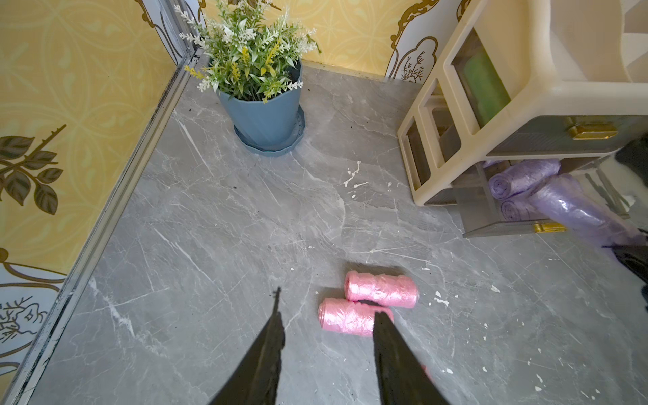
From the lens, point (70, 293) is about 33.6 cm away.
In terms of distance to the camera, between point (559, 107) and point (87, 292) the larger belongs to point (87, 292).
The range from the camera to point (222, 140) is 41.9 cm.
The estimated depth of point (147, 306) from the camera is 31.0 cm.
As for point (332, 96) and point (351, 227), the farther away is point (332, 96).
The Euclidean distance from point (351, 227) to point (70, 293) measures 43.5 cm.
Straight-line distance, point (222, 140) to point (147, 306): 26.8 cm.
